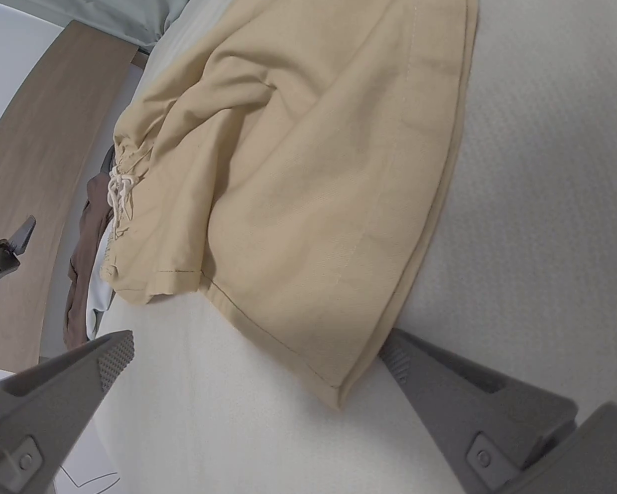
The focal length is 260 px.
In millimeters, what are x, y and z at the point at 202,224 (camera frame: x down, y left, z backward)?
(-14, 70, -162)

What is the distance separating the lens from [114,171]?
0.304 m

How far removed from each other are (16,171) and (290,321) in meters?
1.062

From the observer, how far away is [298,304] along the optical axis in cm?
11.4

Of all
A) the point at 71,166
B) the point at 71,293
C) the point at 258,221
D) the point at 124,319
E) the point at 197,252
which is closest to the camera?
the point at 258,221

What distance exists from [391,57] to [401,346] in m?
0.110

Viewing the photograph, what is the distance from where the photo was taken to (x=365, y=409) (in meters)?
0.087

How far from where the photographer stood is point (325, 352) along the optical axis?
10.1 centimetres

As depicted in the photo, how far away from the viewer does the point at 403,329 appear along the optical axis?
0.087 metres

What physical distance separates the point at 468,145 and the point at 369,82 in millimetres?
46

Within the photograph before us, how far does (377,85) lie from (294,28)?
6.7 centimetres

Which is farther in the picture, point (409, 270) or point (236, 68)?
point (236, 68)

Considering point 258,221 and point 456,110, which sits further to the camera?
point 258,221

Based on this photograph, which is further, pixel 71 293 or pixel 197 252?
pixel 71 293

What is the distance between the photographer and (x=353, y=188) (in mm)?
106

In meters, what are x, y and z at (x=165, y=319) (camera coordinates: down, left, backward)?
(0.065, 0.117, -0.195)

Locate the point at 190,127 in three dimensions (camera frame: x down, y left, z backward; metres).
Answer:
(-0.103, 0.100, -0.192)

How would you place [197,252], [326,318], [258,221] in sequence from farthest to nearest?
1. [197,252]
2. [258,221]
3. [326,318]

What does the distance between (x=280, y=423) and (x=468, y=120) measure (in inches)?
5.52

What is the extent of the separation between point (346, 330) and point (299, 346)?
0.077 feet

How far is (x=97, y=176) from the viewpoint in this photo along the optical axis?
41.5 cm

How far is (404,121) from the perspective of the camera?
3.73 inches

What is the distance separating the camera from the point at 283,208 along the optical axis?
0.123 metres
